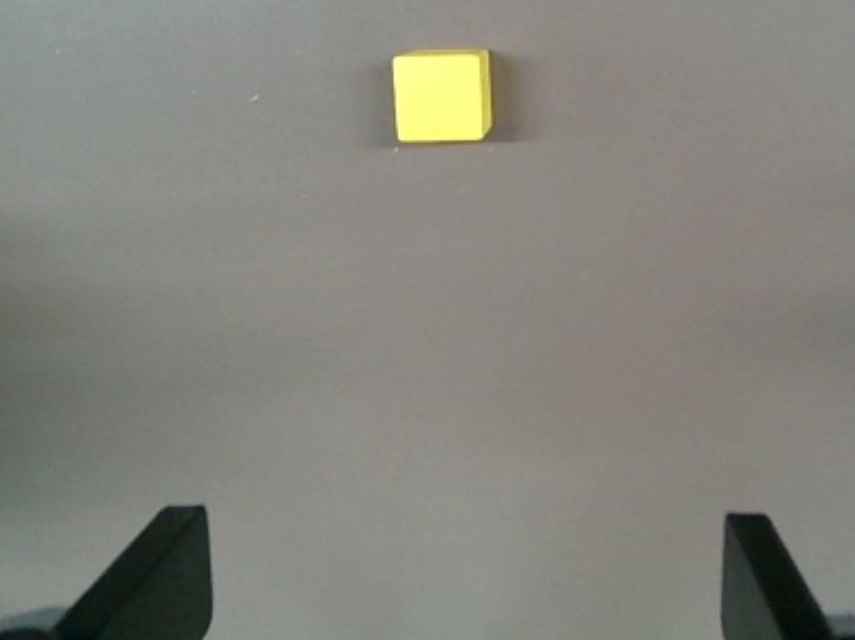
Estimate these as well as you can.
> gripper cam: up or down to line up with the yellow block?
up
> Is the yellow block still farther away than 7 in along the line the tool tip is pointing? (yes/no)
Yes.
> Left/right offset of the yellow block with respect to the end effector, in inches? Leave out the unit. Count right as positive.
-1.4
